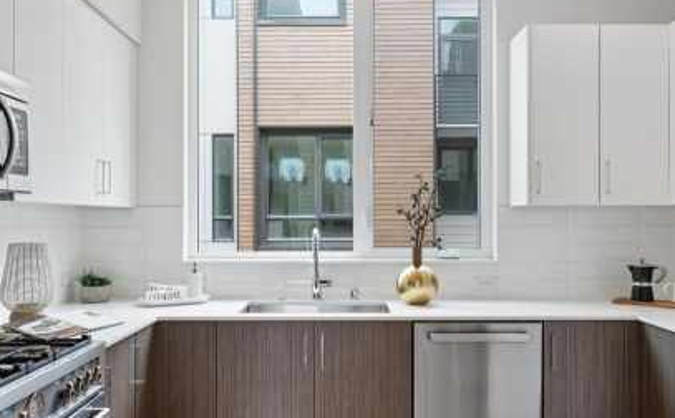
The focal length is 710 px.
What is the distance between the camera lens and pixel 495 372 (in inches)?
127

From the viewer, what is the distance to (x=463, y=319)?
320 centimetres

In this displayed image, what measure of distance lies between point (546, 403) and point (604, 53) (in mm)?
1693

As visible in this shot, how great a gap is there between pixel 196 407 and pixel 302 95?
1.78 meters

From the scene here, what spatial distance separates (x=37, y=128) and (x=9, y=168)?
1.62 ft

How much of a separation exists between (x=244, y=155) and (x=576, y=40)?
182 cm

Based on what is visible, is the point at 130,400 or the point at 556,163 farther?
the point at 556,163

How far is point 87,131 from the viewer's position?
3.06 meters

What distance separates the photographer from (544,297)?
3.81 meters

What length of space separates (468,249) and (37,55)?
244cm

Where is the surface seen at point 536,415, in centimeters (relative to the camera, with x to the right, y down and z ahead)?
(90, 93, 323)

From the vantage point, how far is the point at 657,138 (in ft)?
11.4

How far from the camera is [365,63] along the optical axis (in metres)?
3.94

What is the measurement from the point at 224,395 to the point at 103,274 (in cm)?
106

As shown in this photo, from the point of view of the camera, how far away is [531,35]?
3.51m

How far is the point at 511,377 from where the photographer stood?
10.6 feet

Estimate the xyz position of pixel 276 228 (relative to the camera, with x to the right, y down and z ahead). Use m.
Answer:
(-0.35, 0.11, 3.96)

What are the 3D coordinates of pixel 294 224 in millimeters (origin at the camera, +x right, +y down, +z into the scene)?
(-243, 88, 3956)

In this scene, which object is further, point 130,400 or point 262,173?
point 262,173

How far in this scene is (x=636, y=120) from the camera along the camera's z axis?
11.5 ft
